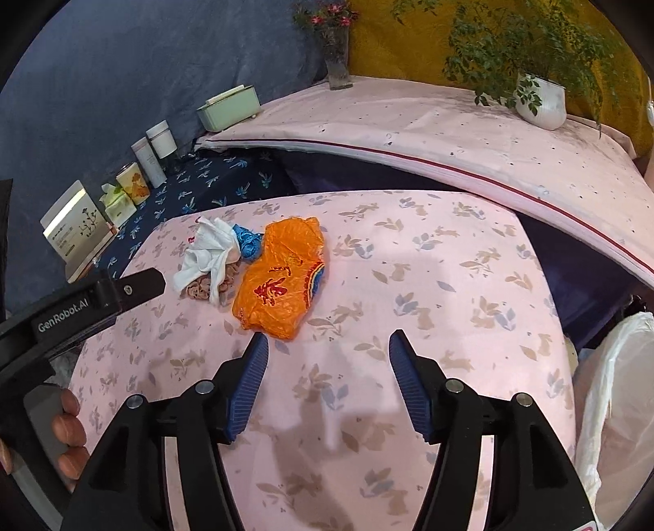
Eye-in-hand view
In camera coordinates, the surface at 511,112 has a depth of 17 inches.
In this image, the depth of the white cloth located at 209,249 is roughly 11 inches.
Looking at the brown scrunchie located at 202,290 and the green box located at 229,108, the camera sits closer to the brown scrunchie.
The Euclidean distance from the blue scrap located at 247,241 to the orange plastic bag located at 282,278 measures 3 inches.
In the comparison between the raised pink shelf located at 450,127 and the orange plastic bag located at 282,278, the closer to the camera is the orange plastic bag.
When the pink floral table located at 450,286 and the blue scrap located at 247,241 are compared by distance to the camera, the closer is the pink floral table.
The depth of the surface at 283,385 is 8 inches.
